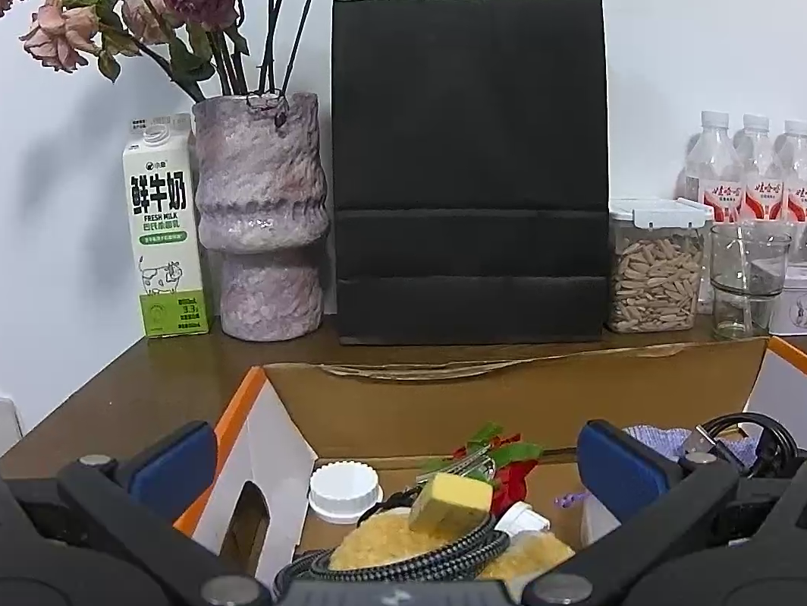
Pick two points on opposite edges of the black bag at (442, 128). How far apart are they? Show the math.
True span: about 24.7 cm
Edge pixels: (332, 131), (606, 125)
Span in pixels = sqrt((606 - 332)^2 + (131 - 125)^2) = 274 px
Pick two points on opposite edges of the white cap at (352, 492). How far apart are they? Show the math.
True span: about 3.8 cm
Edge pixels: (309, 492), (381, 492)
Span in pixels = 381 - 309 = 72 px
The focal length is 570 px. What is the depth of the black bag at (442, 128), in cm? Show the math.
Depth = focal length * true span / span in pixels = 570 * 24.7 / 274 = 51.4 cm
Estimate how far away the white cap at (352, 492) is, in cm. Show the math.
Depth = focal length * true span / span in pixels = 570 * 3.8 / 72 = 30.1 cm
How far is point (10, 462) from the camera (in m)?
0.324
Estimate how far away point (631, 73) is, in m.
0.560
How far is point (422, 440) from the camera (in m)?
0.327
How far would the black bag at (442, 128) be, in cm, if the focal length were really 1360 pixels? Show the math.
Depth = focal length * true span / span in pixels = 1360 * 24.7 / 274 = 122.6 cm
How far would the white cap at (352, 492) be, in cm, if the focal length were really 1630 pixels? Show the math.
Depth = focal length * true span / span in pixels = 1630 * 3.8 / 72 = 86.0 cm
